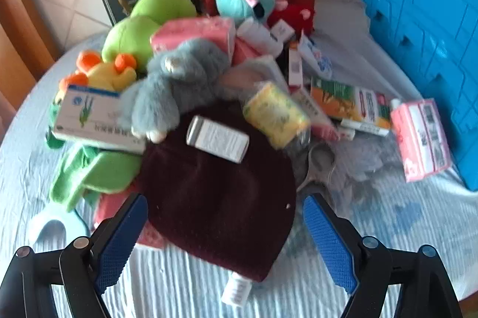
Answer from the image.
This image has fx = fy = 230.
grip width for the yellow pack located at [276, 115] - 0.08 metres
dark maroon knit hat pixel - [219, 202]
